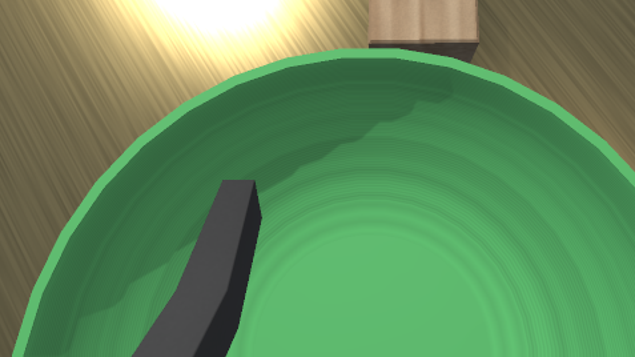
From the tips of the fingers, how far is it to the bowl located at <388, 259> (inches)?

roughly 3.5 in

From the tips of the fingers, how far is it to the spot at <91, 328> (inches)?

roughly 5.2 in

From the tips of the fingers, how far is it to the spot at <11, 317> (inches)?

roughly 7.4 in

